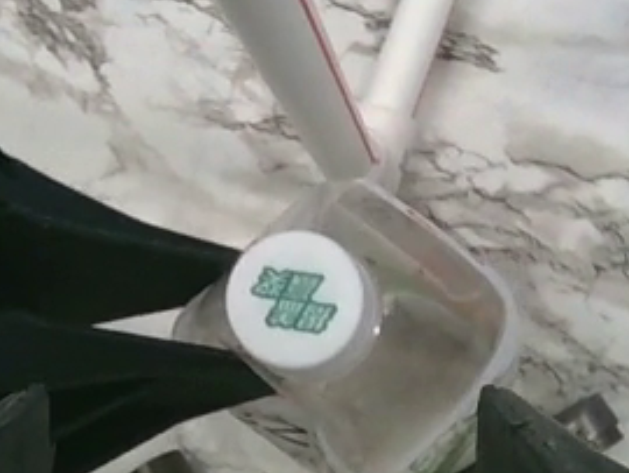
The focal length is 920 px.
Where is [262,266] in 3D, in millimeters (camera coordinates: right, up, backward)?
(-11, -6, -189)

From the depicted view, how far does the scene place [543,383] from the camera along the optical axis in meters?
0.39

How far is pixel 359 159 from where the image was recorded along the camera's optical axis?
0.37m

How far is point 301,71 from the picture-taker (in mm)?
287

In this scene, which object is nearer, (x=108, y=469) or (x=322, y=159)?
(x=322, y=159)

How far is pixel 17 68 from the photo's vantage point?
504 mm

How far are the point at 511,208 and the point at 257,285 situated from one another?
253 millimetres

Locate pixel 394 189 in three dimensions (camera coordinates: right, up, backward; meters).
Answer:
(0.036, 0.020, -0.415)

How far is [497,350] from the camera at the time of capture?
0.785 feet

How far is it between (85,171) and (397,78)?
0.562ft

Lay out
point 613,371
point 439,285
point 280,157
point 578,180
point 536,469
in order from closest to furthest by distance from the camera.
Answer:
point 536,469, point 439,285, point 613,371, point 578,180, point 280,157

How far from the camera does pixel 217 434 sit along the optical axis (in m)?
0.42

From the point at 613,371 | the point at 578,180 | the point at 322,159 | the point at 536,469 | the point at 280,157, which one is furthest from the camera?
the point at 280,157

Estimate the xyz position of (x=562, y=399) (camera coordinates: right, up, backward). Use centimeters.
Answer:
(10.6, -7.0, -39.1)

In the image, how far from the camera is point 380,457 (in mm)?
225

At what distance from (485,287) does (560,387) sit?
0.17m

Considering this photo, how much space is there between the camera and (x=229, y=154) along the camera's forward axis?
460mm

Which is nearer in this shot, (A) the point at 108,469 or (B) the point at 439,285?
(B) the point at 439,285

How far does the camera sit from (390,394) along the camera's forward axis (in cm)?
22.4

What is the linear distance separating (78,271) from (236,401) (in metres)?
0.05

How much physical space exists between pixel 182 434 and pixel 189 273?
19.7cm

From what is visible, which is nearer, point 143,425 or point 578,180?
point 143,425

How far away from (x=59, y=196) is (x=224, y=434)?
0.724 ft
